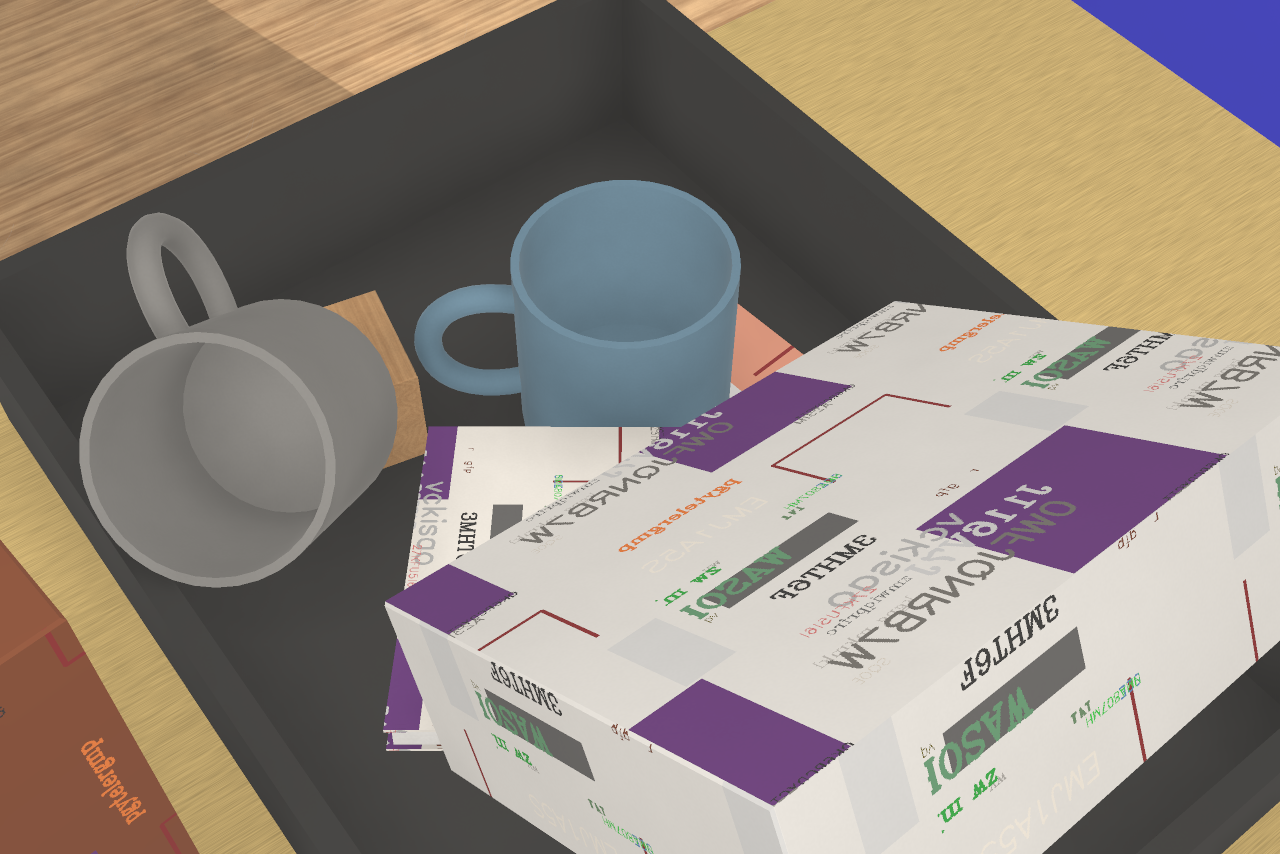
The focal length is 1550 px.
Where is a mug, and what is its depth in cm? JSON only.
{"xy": [230, 424], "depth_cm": 53.8}
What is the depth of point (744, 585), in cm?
36.9
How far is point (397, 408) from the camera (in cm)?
53.7
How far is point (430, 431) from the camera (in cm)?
54.0
